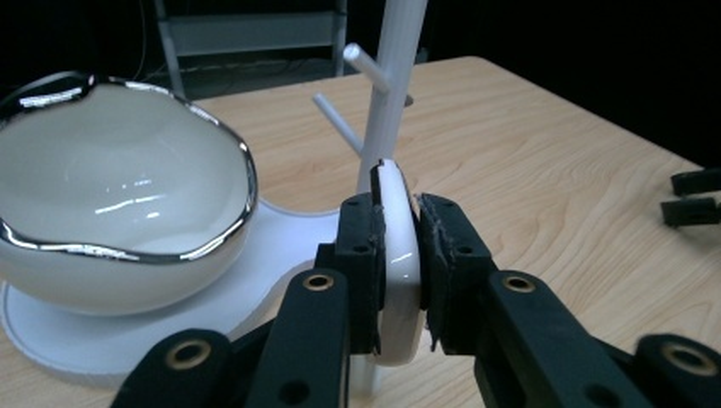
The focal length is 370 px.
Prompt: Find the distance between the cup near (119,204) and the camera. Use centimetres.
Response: Approx. 23.8 centimetres.

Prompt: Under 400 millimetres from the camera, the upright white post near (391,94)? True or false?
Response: True.

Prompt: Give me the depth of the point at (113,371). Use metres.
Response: Approx. 0.191 metres.

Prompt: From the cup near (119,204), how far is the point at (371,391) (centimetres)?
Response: Approx. 19.6 centimetres.

